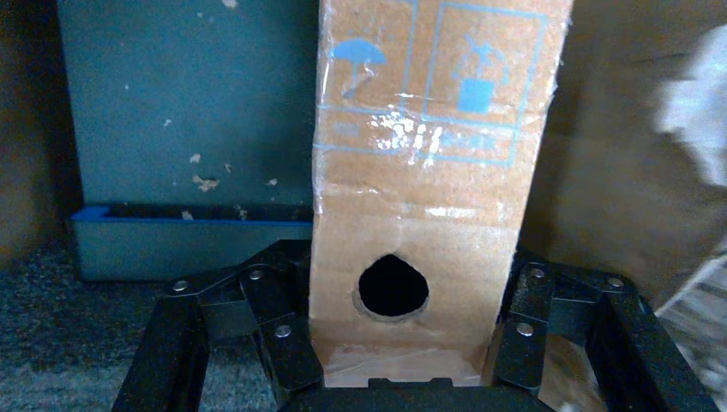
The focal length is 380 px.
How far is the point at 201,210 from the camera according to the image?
0.214 metres

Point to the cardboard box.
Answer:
[434, 171]
